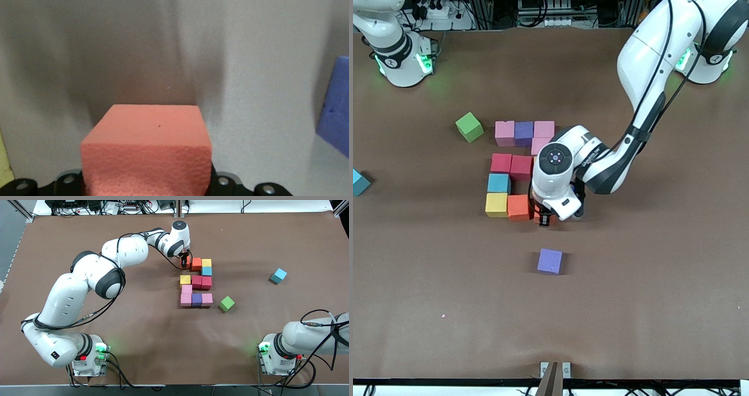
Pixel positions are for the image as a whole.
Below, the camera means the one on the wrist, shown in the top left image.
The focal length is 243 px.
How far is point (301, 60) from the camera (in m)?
0.161
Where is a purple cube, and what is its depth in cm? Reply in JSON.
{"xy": [344, 109], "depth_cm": 15.1}
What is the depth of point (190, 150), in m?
0.108
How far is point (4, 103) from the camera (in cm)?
16.6
